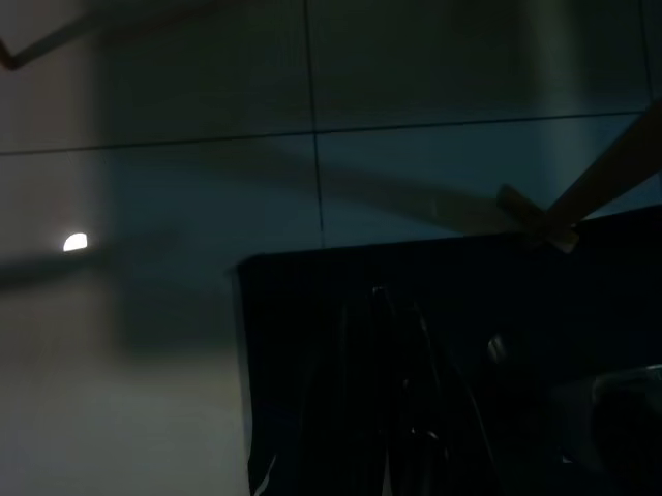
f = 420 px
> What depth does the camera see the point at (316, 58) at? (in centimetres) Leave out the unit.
73.7
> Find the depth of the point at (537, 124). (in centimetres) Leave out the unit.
75.3
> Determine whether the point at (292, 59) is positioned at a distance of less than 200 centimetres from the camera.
yes
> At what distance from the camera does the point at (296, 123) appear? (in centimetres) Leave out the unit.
72.0
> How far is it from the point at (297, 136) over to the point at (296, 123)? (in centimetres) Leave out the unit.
2.4
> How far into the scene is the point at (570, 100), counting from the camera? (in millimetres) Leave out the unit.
772
